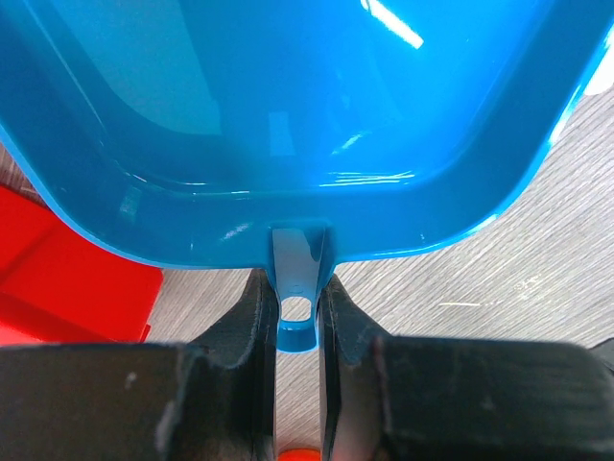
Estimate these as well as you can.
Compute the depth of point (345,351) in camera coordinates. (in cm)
Approximately 7.2 cm.
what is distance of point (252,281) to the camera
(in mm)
Roughly 127 mm from the viewpoint.
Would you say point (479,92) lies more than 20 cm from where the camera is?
no
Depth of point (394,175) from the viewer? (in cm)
Looks like 11.7 cm.
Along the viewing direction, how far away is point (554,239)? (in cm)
19.7 cm from the camera.
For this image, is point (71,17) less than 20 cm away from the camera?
yes
